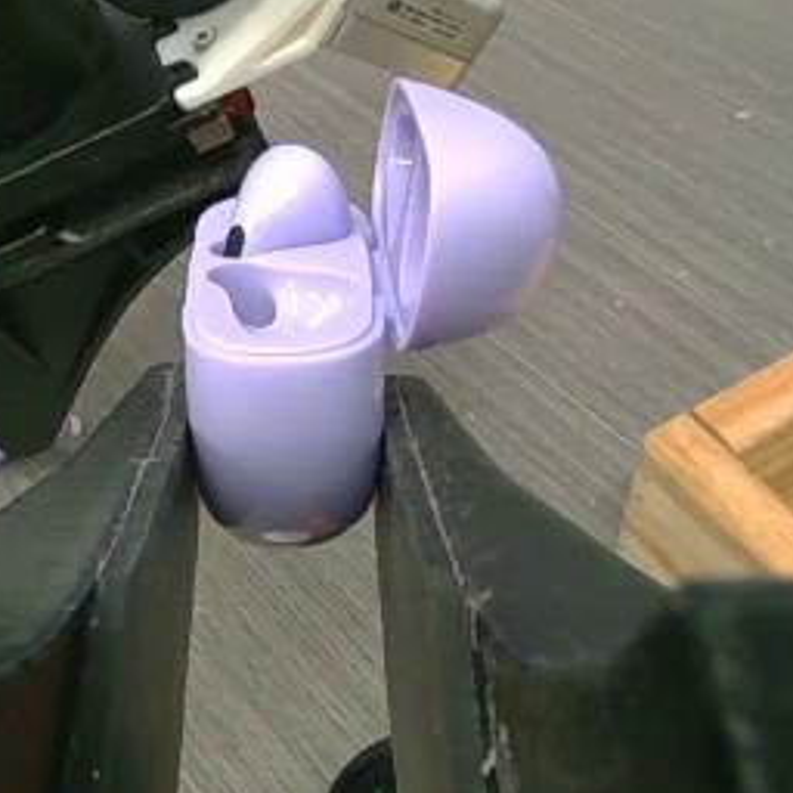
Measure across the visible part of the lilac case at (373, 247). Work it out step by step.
Real size ≈ 4.6 cm
Endpoints: (198, 470), (482, 109)
Size in pixels = √((482 − 198)² + (470 − 109)²) = 459 px
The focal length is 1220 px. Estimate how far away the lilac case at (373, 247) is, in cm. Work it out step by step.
Distance = focal length × real size ÷ size in pixels = 1220 × 4.6 ÷ 459 = 12.2 cm
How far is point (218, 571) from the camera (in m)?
0.321
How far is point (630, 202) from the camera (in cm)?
43.1
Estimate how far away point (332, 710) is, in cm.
29.0
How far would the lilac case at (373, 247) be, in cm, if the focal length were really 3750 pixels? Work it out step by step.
Distance = focal length × real size ÷ size in pixels = 3750 × 4.6 ÷ 459 = 37.6 cm
